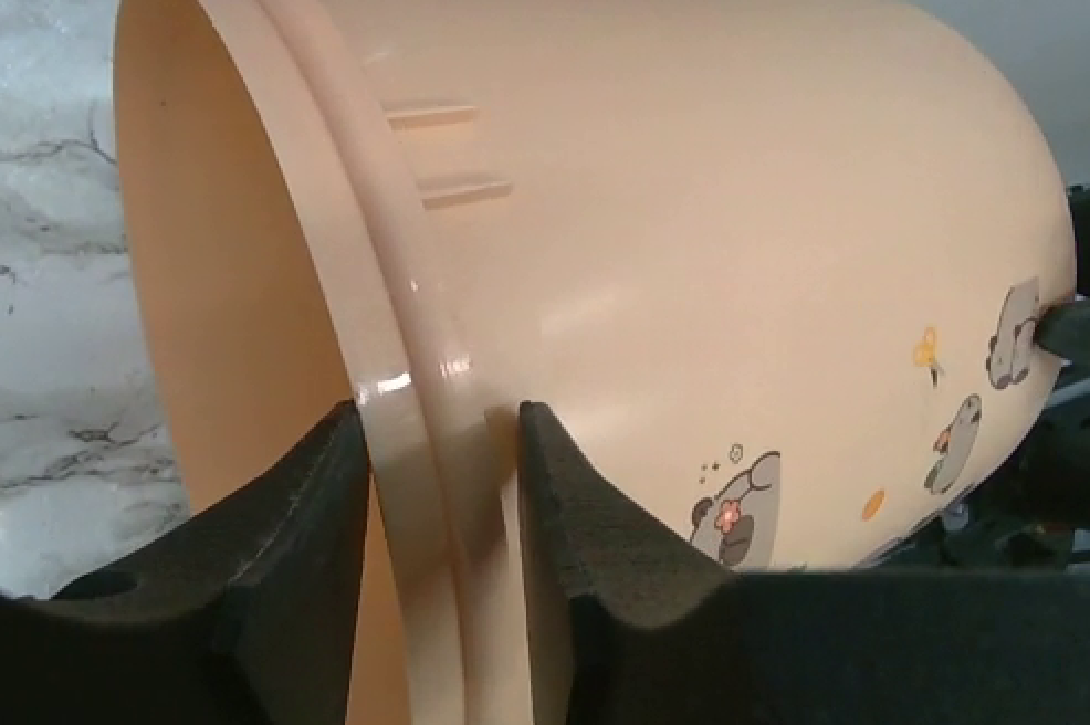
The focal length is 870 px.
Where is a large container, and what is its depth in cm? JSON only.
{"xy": [730, 217], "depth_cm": 18.3}
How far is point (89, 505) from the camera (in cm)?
33.3
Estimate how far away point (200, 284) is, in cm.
28.6
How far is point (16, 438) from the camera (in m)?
0.32
